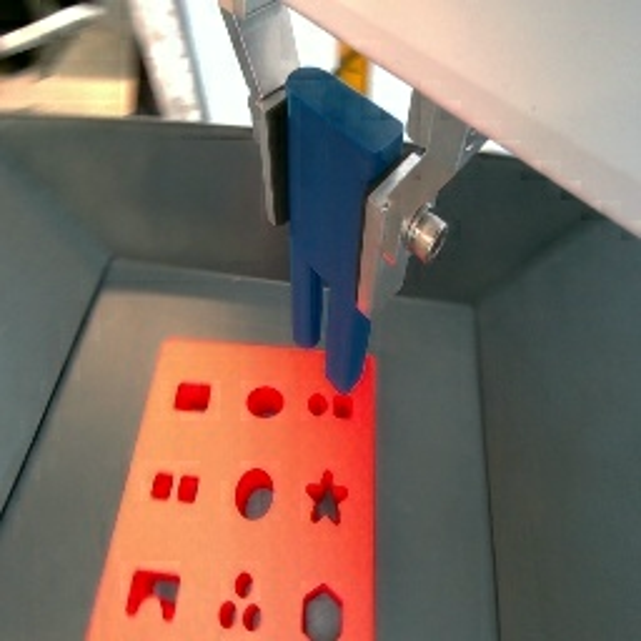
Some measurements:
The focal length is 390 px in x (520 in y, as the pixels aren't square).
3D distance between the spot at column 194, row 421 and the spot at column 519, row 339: 13.8 inches
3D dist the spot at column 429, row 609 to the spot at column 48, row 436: 16.7 inches
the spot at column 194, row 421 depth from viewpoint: 15.2 inches
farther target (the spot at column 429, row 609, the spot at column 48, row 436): the spot at column 48, row 436
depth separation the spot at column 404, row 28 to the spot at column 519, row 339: 13.9 inches
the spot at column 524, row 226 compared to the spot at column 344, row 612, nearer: the spot at column 344, row 612
